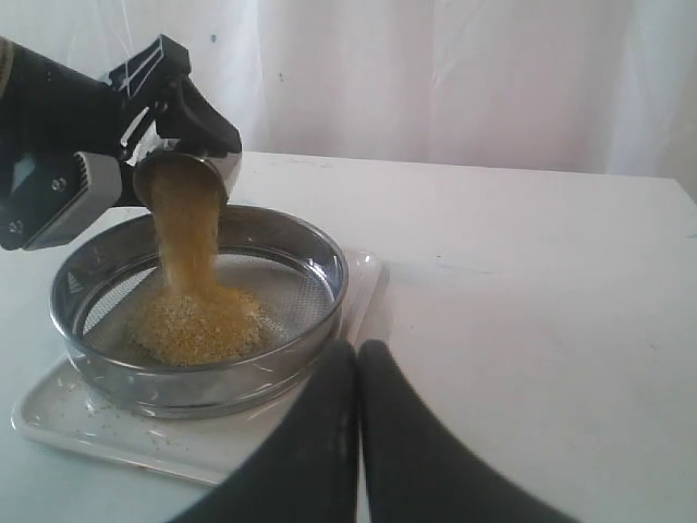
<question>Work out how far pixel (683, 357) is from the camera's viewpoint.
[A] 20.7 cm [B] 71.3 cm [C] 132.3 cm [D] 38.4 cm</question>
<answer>D</answer>
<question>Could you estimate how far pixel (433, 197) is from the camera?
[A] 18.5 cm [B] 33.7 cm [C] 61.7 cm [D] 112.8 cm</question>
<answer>C</answer>
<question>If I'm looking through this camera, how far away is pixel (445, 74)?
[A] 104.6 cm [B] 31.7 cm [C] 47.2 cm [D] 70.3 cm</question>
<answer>D</answer>
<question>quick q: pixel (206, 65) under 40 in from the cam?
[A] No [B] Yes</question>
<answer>B</answer>
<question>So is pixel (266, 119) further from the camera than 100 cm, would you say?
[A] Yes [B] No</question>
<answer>B</answer>
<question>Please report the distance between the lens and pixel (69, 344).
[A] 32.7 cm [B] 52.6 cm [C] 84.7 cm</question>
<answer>A</answer>
